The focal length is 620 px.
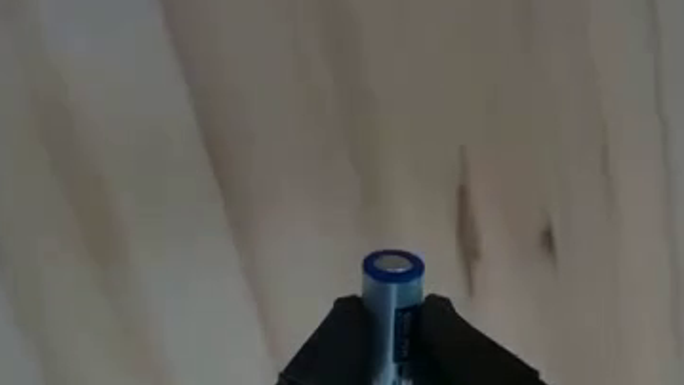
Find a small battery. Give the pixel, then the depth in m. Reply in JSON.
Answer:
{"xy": [389, 300], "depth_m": 0.093}

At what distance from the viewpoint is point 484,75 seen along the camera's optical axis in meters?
0.13

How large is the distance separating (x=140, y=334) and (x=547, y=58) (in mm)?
108

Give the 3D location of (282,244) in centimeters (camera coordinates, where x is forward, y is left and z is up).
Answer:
(13.6, 1.3, -1.2)

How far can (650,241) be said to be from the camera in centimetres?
14.9

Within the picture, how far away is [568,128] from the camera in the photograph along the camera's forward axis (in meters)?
0.14

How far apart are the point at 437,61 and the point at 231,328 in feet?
0.24

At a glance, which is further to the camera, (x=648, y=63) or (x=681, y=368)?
(x=681, y=368)

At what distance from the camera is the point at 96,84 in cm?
12.2

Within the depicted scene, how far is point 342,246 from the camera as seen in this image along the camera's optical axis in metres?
0.14

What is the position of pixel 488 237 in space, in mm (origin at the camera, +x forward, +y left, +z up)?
(143, -34, -10)

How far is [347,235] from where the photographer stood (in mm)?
138

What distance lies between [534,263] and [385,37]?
6.3 centimetres

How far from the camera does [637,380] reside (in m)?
0.16

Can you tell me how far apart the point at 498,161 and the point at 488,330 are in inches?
1.65

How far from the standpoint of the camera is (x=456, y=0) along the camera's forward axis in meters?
0.13

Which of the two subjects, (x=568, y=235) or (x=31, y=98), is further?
(x=568, y=235)
